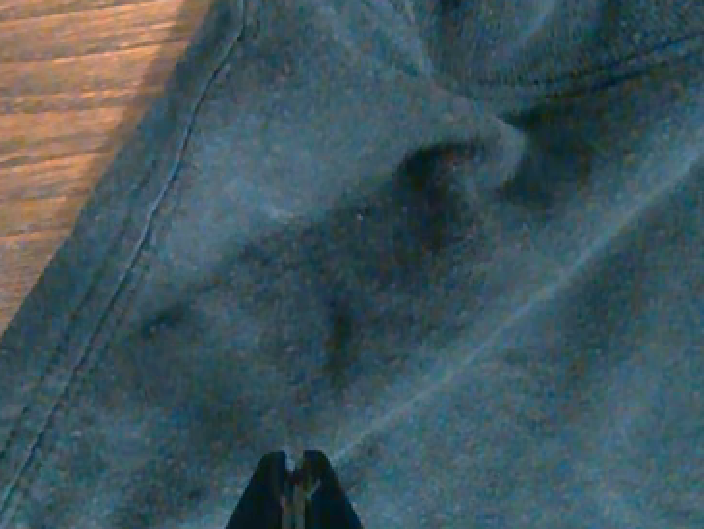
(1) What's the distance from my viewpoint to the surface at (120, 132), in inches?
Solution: 4.4 inches.
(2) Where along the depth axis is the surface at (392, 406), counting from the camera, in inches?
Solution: 4.8 inches.
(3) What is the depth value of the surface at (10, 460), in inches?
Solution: 4.5 inches.
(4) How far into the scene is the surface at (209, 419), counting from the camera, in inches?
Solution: 4.7 inches.
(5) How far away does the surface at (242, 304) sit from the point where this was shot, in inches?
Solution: 4.7 inches.
